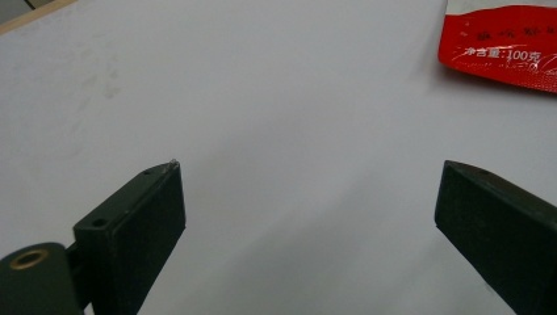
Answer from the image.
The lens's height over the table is 139 mm.
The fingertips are 39 mm off the table.
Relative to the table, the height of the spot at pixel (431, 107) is 0 mm.
